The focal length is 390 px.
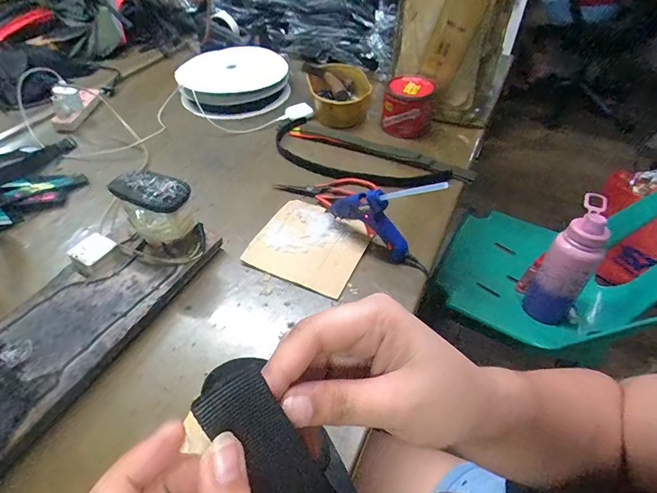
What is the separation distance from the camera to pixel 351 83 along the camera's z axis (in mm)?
900

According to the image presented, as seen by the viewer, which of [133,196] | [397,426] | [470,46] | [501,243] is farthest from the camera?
[501,243]

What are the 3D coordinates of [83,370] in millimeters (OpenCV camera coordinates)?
(-267, 135, 422)

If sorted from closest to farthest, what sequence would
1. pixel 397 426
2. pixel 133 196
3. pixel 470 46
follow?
pixel 397 426 → pixel 133 196 → pixel 470 46

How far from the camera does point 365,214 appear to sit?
0.545 metres

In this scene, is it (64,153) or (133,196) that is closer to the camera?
(133,196)

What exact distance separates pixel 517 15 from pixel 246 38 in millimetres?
1092

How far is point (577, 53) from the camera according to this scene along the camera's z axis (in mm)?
2250

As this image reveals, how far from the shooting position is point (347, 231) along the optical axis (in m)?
0.599

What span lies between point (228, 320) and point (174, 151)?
16.42 inches

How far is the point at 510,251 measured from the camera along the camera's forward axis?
1.003m

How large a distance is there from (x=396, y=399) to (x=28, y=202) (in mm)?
722

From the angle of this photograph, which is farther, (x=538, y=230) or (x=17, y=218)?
(x=538, y=230)

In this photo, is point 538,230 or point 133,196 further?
point 538,230

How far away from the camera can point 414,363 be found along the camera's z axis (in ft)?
0.563

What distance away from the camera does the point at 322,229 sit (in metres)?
0.603

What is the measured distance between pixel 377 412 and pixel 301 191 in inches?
21.02

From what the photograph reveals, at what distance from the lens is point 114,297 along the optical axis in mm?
488

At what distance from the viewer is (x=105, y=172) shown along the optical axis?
717 millimetres

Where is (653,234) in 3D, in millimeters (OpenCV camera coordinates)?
(999, -37, 1189)

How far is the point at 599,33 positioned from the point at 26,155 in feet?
8.585

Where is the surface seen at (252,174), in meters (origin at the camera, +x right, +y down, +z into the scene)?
(-0.139, -0.131, 0.705)

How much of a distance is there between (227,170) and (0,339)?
0.411 meters
